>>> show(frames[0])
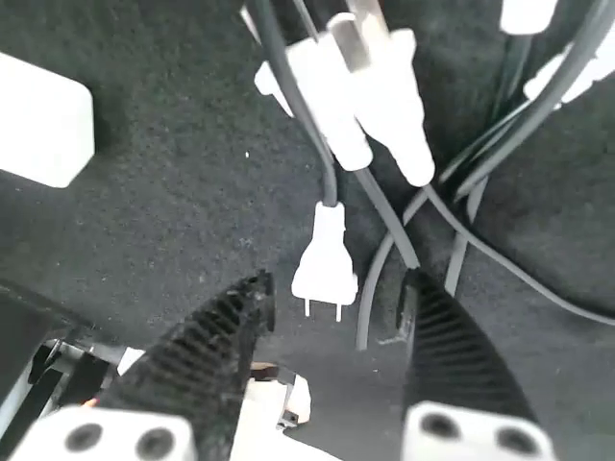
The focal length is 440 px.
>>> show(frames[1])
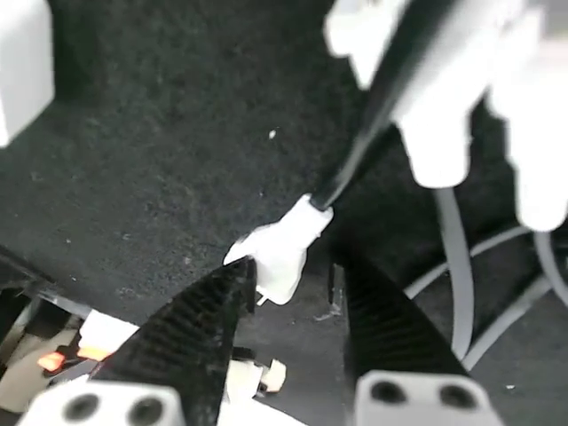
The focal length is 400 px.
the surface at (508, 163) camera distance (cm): 8.1
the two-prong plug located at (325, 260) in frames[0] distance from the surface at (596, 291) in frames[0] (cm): 9.7
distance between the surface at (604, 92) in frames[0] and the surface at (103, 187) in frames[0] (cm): 15.6
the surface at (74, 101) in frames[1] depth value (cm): 10.3
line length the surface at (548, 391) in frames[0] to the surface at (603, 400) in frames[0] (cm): 2.7
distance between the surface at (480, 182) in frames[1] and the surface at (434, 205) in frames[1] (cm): 1.2
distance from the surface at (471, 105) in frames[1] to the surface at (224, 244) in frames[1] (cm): 8.9
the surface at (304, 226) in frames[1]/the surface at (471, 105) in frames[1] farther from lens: surface at (304, 226) in frames[1]
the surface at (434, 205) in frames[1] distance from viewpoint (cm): 9.6
